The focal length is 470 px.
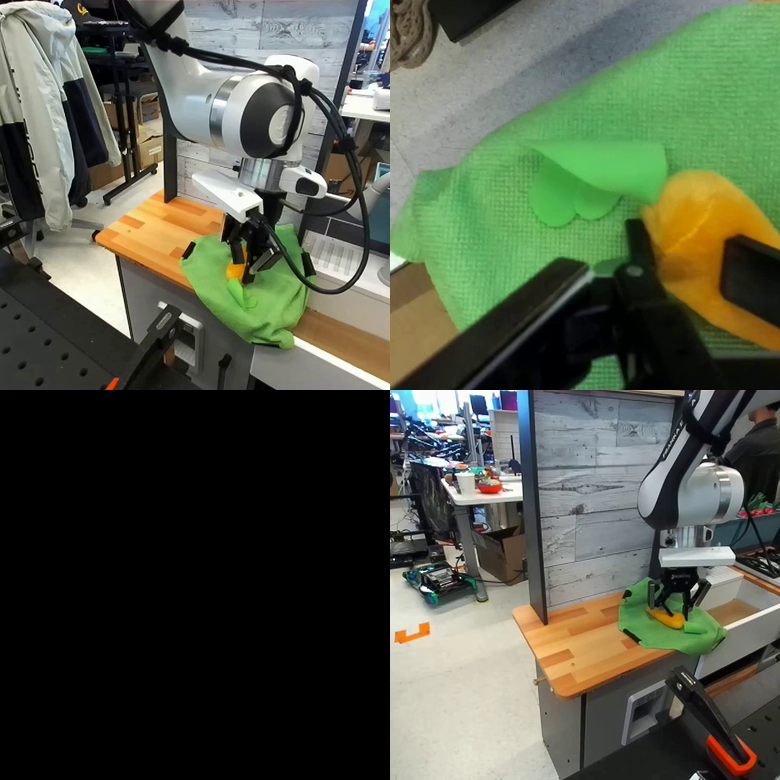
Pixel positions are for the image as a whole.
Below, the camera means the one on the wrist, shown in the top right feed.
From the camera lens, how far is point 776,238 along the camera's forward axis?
15.4 cm

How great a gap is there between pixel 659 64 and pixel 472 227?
10.1cm

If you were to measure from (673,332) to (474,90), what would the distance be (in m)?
0.763

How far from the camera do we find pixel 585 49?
2.469 ft

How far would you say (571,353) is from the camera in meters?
0.115

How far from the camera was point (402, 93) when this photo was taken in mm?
819

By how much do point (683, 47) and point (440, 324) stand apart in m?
0.232

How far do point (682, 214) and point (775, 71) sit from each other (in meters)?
0.065

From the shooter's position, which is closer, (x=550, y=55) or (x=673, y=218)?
(x=673, y=218)

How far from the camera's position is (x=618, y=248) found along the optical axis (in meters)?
0.187

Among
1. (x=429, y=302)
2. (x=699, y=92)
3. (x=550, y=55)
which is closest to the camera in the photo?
(x=699, y=92)

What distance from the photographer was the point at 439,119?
0.815 meters

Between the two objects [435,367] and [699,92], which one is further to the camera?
[699,92]

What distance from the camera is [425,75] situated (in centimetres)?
80.7

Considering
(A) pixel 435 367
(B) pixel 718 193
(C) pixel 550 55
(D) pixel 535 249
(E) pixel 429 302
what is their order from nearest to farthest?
1. (A) pixel 435 367
2. (B) pixel 718 193
3. (D) pixel 535 249
4. (E) pixel 429 302
5. (C) pixel 550 55

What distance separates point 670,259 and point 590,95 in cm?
7.7

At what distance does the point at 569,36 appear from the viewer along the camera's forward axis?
2.474 ft

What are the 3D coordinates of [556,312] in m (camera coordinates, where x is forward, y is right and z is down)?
(0.107, -0.006, 0.027)

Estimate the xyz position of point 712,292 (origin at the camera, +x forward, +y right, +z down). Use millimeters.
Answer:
(154, 43, 33)

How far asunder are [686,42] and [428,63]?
28.16 inches

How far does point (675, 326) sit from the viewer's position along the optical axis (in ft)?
0.299

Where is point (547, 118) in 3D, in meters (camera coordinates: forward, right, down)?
(0.195, -0.016, -0.032)

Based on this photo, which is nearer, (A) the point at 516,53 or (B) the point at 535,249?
(B) the point at 535,249
